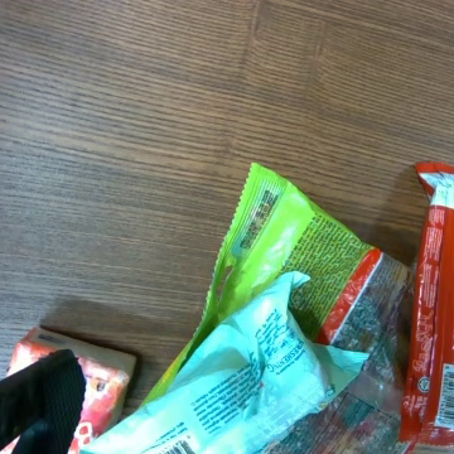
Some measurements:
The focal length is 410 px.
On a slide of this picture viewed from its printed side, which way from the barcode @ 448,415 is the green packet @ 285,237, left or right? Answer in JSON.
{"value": "left"}
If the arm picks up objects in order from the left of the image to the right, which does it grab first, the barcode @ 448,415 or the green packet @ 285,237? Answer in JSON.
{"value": "the green packet"}
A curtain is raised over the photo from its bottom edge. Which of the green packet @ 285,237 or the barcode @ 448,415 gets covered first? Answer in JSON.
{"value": "the barcode"}
